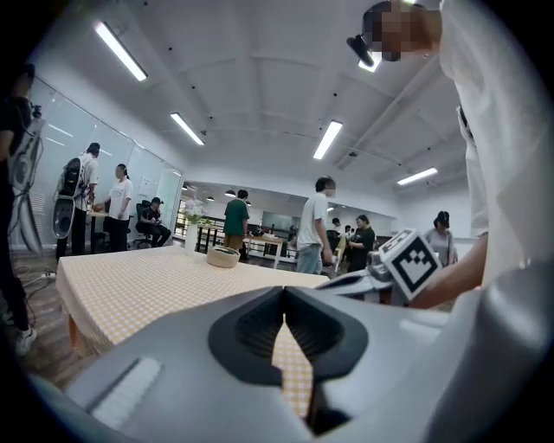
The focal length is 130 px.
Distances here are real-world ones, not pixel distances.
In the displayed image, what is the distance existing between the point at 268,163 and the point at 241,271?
392.2cm

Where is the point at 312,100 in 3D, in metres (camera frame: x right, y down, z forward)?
(0.688, -2.506, 2.119)

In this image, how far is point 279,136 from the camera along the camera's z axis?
3.426m

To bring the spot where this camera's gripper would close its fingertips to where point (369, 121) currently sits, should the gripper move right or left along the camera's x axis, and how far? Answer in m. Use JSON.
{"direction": "right", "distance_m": 1.991}

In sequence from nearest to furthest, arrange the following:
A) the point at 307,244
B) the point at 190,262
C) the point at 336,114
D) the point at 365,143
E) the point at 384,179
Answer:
the point at 190,262
the point at 307,244
the point at 336,114
the point at 365,143
the point at 384,179

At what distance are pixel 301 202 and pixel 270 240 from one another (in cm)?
285.9

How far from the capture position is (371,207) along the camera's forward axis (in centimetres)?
402.3

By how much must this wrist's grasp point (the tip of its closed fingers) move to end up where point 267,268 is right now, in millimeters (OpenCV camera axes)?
(-91, 280, 758)

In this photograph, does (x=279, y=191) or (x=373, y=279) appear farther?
(x=279, y=191)

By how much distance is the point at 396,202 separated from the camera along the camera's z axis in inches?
159.05

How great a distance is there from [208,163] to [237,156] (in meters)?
1.083

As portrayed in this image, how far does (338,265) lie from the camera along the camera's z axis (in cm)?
359.0

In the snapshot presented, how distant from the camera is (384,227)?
4.650 m

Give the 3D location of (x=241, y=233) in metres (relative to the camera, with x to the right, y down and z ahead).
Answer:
(-0.732, 0.246, 2.455)

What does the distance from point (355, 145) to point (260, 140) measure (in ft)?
9.034

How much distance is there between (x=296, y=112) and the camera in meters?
2.498

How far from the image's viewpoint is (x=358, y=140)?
257.0 cm

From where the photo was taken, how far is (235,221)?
2.428 metres

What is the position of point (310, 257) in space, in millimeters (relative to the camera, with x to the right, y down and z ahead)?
(392, 465, 1583)

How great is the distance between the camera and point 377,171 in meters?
3.719

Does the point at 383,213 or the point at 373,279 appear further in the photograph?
the point at 383,213

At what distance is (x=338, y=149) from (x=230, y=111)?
3.131 meters

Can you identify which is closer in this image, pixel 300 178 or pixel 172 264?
pixel 172 264

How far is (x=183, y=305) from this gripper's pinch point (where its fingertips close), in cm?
40.7

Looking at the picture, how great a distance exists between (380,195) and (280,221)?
3.947 metres

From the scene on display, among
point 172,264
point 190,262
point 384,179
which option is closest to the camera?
point 172,264

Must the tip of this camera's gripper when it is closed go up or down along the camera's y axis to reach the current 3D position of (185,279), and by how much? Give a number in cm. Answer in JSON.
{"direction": "down", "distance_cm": 19.8}
